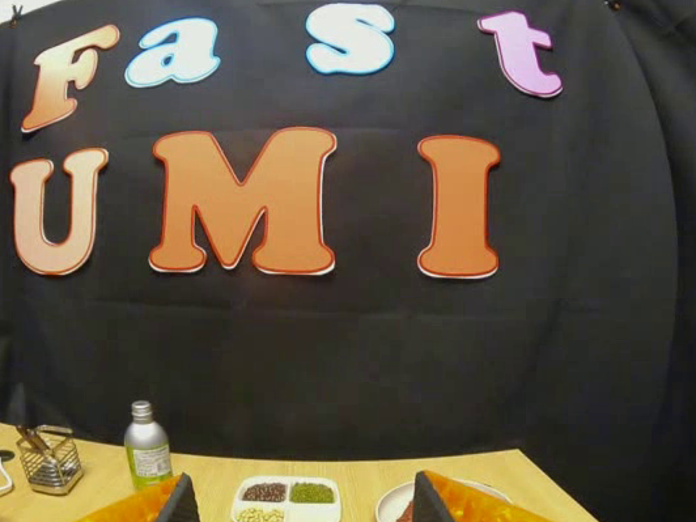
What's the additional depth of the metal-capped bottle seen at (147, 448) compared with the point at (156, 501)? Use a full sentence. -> Relative to the camera, the metal-capped bottle seen at (147, 448) is deeper than the point at (156, 501) by 36.8 centimetres.
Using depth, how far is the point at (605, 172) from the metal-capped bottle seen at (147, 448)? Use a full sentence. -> distance from the point at (605, 172) to the metal-capped bottle seen at (147, 448) is roughly 104.9 centimetres
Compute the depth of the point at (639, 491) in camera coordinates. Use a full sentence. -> The range from the camera to the point at (639, 491) is 74.6 centimetres.
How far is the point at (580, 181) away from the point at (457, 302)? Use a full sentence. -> The actual distance between the point at (580, 181) and the point at (457, 302) is close to 41.9 centimetres.
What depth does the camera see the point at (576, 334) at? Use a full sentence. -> The scene depth at the point at (576, 334) is 79.5 centimetres.
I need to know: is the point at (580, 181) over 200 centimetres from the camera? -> No.
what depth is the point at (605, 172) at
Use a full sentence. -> From the viewpoint of this photo, the point at (605, 172) is 81.9 centimetres away.
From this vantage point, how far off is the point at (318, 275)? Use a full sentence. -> In this image, the depth of the point at (318, 275) is roughly 79.2 centimetres.
